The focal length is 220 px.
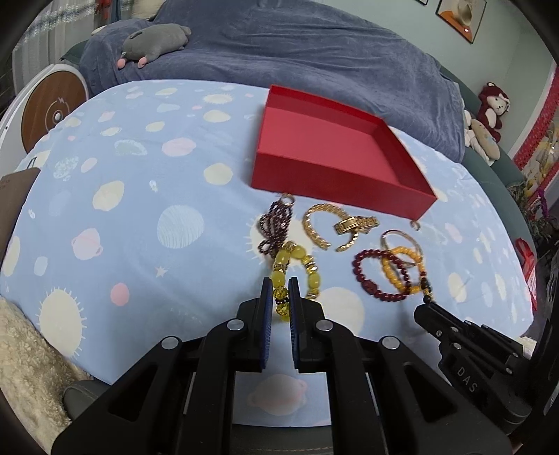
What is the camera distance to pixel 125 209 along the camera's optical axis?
0.177 m

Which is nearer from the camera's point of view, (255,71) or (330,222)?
(330,222)

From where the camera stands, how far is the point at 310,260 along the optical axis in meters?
0.192

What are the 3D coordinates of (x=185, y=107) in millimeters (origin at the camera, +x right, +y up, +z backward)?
(-173, 220, -323)

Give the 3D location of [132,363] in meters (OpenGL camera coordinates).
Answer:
(-0.107, -0.099, -0.105)

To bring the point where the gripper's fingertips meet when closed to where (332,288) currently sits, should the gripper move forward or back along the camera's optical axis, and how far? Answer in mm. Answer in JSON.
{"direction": "forward", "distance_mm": 51}

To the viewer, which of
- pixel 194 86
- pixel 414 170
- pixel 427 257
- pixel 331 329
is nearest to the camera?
pixel 331 329

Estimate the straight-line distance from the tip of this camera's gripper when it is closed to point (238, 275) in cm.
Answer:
5.2

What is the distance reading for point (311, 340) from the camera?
71 millimetres

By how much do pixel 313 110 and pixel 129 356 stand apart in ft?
1.490

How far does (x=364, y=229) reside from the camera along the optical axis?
0.758ft

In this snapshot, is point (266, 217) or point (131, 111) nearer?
point (266, 217)

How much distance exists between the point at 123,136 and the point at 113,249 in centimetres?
20.7

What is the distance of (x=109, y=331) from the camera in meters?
0.112

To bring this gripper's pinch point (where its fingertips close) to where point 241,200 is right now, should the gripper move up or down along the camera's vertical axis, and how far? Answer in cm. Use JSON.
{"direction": "up", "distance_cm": 6.3}

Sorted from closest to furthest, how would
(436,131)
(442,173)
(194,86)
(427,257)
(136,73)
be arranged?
1. (427,257)
2. (194,86)
3. (442,173)
4. (136,73)
5. (436,131)

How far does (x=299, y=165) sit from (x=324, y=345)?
171 mm

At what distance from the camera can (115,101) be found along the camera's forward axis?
0.317 metres

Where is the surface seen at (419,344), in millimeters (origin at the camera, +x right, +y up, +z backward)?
(141, -117, -159)

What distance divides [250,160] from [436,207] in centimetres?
32.6

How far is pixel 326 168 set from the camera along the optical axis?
207 millimetres

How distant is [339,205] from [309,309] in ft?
0.582

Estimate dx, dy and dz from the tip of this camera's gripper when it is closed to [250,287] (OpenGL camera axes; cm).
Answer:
(-2.3, -1.3, -3.6)

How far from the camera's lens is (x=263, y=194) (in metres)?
0.230

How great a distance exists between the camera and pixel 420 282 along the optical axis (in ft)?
0.672

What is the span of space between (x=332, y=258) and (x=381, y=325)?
0.081 meters

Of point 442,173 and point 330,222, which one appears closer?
point 330,222
